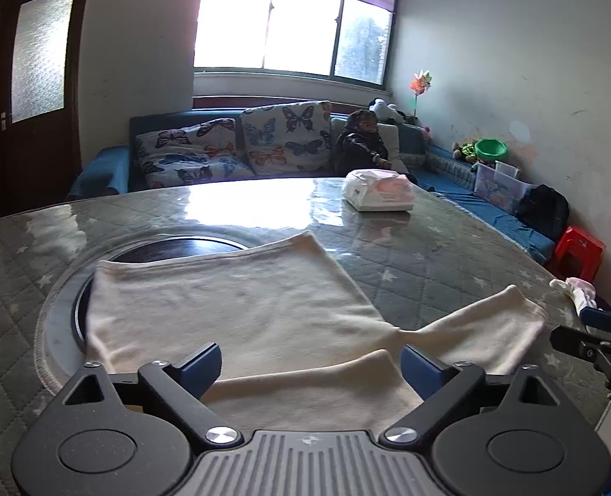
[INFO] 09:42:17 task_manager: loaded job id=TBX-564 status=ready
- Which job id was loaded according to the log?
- TBX-564
- Which sits further from the lens, the point at (536, 194) or the point at (276, 86)? Answer in a sentence.
- Of the point at (276, 86) and the point at (536, 194), the one sitting further away is the point at (276, 86).
- Is it the case that the blue sofa at pixel (102, 170) lies farther from the camera than the tissue pack at pixel (378, 189)?
- yes
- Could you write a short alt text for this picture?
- A robot gripper faces a beige garment spread on a table, with a sofa and a bright window behind it.
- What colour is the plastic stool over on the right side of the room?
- The stool is red.
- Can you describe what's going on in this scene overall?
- A black gripper with blue pads is in front of a table where a light beige piece of clothing is laid out beside a white and pink package. Behind the table is a living area with a couch, butterfly-patterned cushions and a bright window. A small figure in dark clothing is on the couch, and assorted belongings are gathered along the right side.
- Depth reading at the table at pixel (434, 246)? Answer in a sentence.
- The table at pixel (434, 246) has a depth from the camera of 0.46 m.
- How far away from the viewer does the point at (154, 65) sit? Answer in a sentence.
- Seen from the camera, the point at (154, 65) lies at a depth of 1.51 m.
